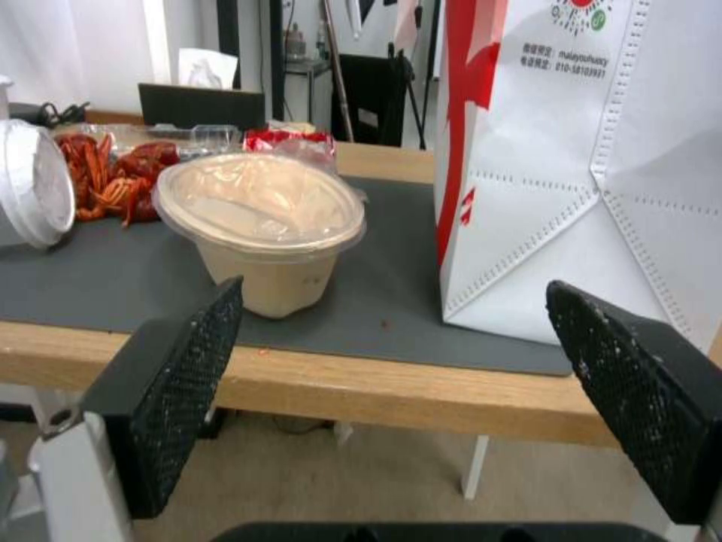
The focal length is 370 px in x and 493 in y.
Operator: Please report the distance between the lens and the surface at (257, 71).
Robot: 49.1 in
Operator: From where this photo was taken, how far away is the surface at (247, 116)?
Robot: 29.7 in
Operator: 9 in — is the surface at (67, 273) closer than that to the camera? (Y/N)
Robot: N
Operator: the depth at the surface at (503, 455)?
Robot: 49.8 in
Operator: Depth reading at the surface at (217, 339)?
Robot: 4.1 in
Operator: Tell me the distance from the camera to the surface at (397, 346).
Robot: 11.5 in
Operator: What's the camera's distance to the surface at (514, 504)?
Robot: 44.6 in
